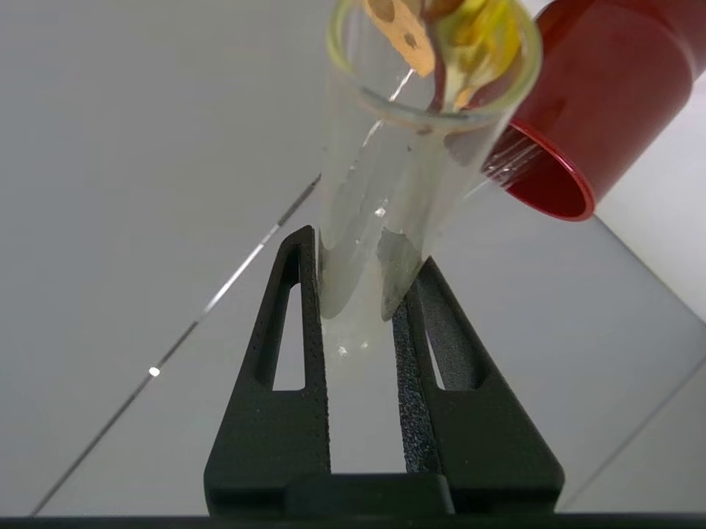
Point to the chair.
no chair in view
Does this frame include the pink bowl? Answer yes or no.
no
Locate a red cup with one point.
597,110
